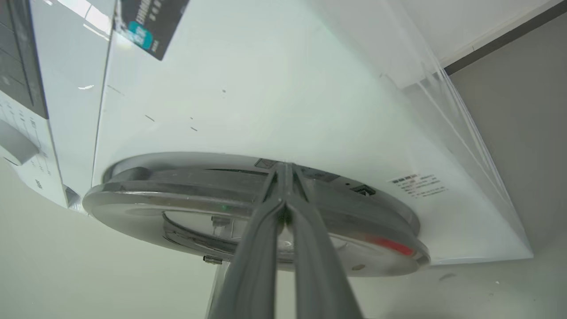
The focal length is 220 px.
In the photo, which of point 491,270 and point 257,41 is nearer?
point 257,41

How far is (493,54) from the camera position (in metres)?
0.649

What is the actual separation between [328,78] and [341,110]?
0.024 m

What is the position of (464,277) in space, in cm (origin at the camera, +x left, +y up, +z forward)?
(-43.4, -28.4, 50.1)

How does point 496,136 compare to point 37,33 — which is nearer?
point 37,33

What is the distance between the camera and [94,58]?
11.9cm

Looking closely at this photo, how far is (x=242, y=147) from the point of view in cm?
16.9

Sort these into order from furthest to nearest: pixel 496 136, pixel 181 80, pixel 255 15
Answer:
pixel 496 136 → pixel 181 80 → pixel 255 15

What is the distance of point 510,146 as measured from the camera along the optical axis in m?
0.534

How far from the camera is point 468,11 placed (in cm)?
56.8

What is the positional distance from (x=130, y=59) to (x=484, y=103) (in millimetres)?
850

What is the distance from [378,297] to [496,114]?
2.007 ft

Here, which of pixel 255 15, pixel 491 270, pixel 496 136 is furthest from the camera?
pixel 496 136

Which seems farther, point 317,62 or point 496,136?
point 496,136

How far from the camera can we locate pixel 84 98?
14.6cm

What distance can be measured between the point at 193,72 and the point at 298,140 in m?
0.078

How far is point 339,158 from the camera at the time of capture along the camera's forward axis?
17.1 centimetres

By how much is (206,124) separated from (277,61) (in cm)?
7.1

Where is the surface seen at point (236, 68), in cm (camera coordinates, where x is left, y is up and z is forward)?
(2.3, 4.6, 11.4)

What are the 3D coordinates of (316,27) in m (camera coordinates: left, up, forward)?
(-0.015, 0.056, 0.094)

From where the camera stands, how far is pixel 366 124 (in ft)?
0.459

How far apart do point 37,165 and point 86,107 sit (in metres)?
0.192

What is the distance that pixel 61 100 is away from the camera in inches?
5.99
